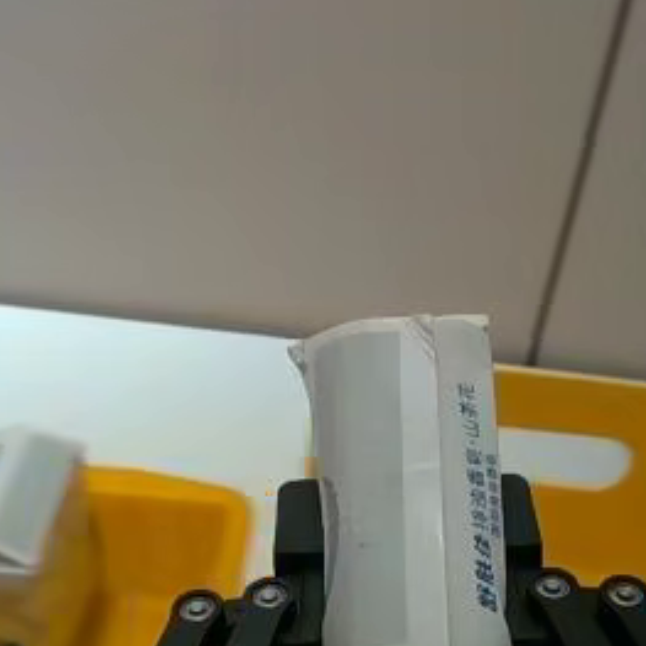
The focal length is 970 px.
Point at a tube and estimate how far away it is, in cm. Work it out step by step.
Pixel: (404, 507)
Edges: (322, 519), (501, 509)
Apparent size = sqrt((501 - 322)^2 + (519 - 509)^2) = 179 px
True size ≈ 2.9 cm
Distance from the camera = focal length * true size / apparent size = 970 * 2.9 / 179 = 15.7 cm
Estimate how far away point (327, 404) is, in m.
0.166
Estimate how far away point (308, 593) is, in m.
0.158
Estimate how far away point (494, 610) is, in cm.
15.1
